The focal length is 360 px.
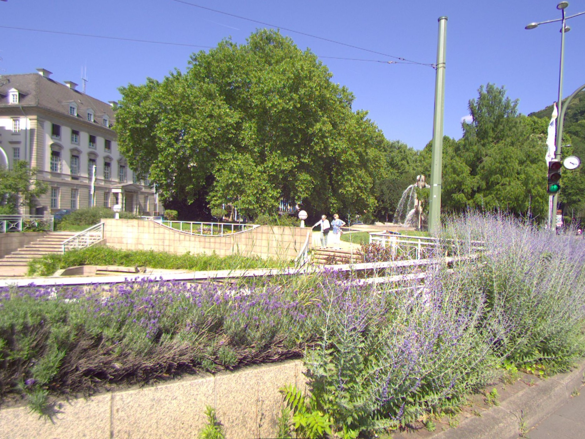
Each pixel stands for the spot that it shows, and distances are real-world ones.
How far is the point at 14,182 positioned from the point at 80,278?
20.9 feet

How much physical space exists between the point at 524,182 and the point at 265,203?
26.1m

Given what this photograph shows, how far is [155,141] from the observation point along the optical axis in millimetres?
34342

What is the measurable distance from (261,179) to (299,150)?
569cm

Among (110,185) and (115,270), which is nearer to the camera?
(115,270)

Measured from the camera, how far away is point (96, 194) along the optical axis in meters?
57.1

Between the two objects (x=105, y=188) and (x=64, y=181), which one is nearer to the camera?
(x=64, y=181)

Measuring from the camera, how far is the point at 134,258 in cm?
1787

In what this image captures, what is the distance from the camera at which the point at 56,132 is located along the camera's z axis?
49.9m

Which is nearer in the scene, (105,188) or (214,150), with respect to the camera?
(214,150)

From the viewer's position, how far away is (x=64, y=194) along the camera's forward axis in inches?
2005

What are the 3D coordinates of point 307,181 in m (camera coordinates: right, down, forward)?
(1.41, -3.39, 33.56)

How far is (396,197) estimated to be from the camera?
72.6 m

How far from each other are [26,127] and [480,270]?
57.3 metres

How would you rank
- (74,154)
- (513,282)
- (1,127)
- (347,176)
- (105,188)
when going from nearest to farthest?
(513,282), (347,176), (1,127), (74,154), (105,188)

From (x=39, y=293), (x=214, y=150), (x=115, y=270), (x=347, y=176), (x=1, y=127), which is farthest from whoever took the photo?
(x=1, y=127)

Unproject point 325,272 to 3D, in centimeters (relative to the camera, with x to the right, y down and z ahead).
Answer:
(66, 102, 718)

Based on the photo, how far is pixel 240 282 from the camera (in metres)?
13.2

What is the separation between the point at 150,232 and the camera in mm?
20102

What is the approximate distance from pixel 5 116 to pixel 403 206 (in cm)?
6560

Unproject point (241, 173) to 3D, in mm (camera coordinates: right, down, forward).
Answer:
(-4178, -3598, 29537)

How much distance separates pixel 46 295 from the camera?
15104 mm

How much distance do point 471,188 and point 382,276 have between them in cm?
4543
